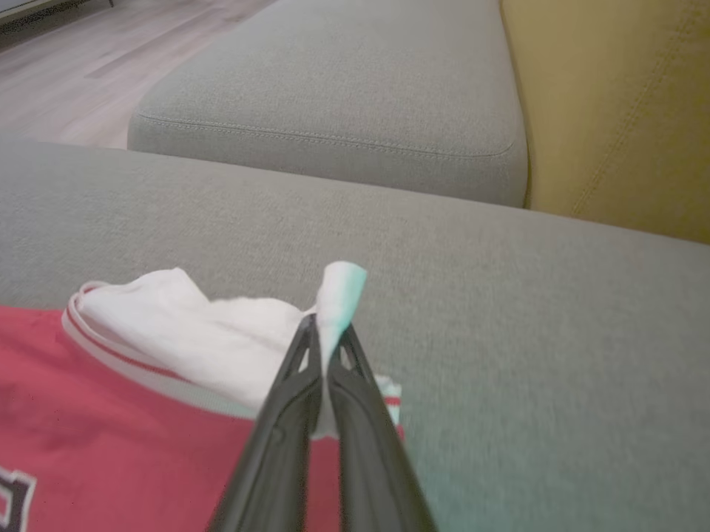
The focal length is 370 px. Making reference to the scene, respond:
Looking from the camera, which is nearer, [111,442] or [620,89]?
[111,442]

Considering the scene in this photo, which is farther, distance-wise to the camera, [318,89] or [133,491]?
[318,89]

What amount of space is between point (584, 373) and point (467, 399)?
64 millimetres

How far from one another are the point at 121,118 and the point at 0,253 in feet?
4.117

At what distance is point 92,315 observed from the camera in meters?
0.148

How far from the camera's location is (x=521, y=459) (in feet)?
0.499

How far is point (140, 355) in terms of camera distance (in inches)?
5.74

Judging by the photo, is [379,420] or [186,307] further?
[186,307]

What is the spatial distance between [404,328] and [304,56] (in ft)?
1.647

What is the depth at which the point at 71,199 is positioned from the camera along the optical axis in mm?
270

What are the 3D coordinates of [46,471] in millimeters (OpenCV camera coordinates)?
(-124, 83, 127)

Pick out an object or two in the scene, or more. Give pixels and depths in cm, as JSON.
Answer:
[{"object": "pale wood-plank floor", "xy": [31, 73], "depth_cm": 154.0}, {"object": "mustard-yellow upholstered panel", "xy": [660, 111], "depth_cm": 32.8}]

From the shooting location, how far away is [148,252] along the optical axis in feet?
0.745

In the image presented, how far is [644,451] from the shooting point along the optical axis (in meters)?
0.160

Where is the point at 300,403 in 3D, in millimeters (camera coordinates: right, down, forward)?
(-11, 28, 72)

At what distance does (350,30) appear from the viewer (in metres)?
0.637

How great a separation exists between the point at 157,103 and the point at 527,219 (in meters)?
0.493

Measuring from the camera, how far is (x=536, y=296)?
0.223 metres
